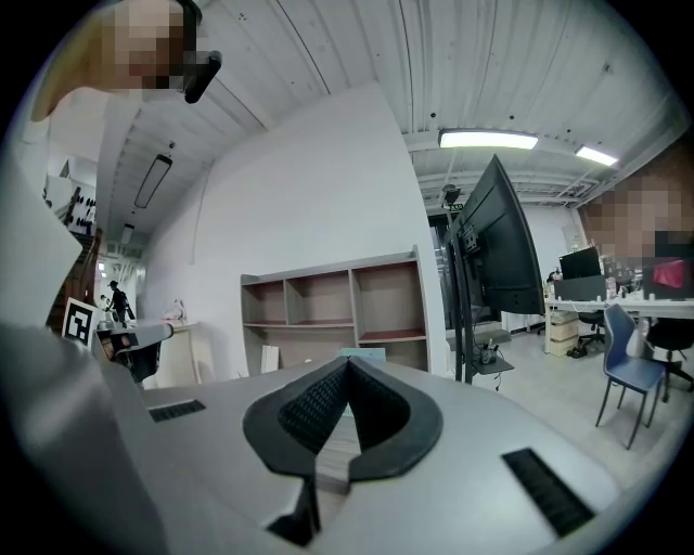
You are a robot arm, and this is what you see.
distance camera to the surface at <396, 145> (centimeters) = 76.2
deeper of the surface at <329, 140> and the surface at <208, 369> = surface at <208, 369>
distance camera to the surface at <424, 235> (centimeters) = 68.0
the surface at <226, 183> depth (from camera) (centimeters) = 121.4
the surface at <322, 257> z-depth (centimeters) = 80.6
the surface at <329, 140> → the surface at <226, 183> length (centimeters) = 108.4
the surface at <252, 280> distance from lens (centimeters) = 86.1
